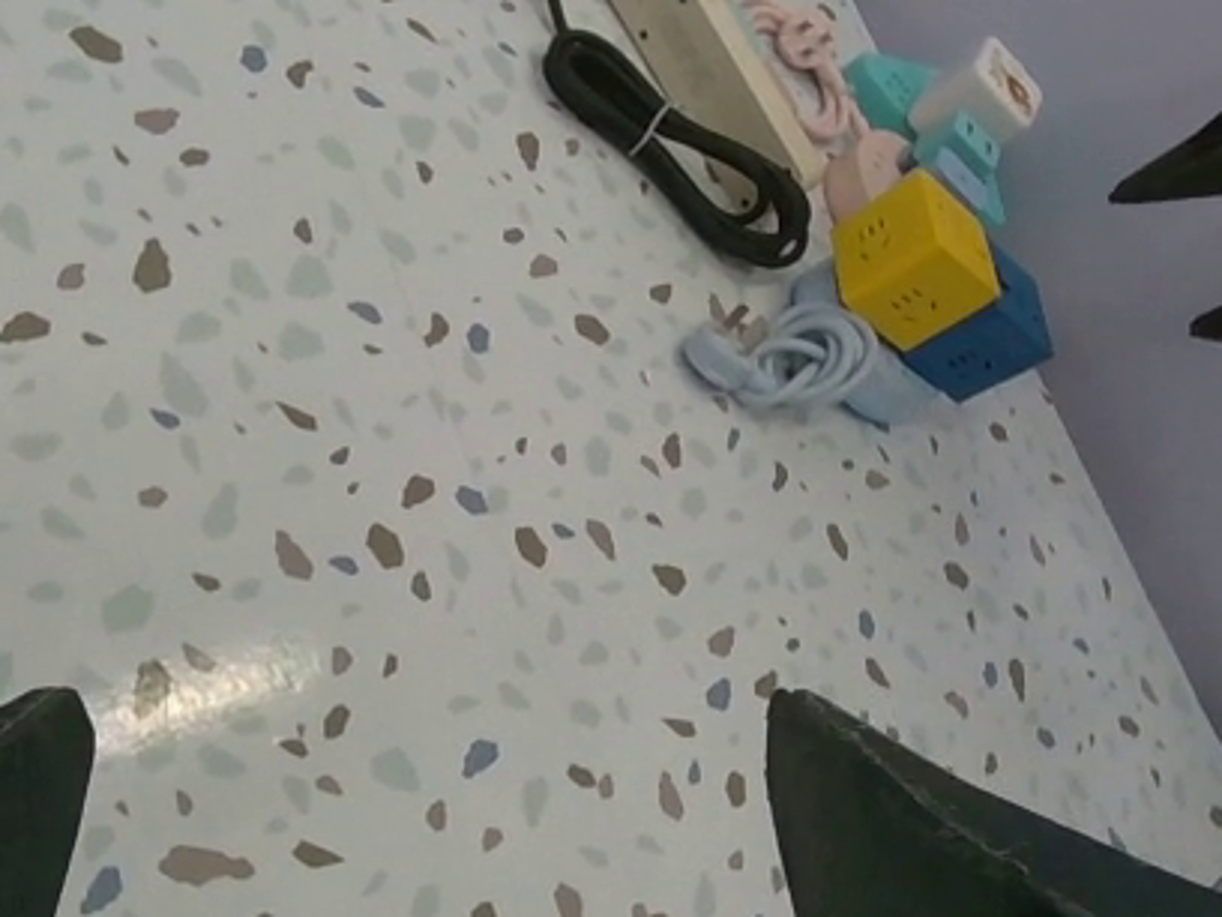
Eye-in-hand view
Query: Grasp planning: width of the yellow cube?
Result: 82 millimeters
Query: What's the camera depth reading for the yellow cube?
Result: 594 millimeters
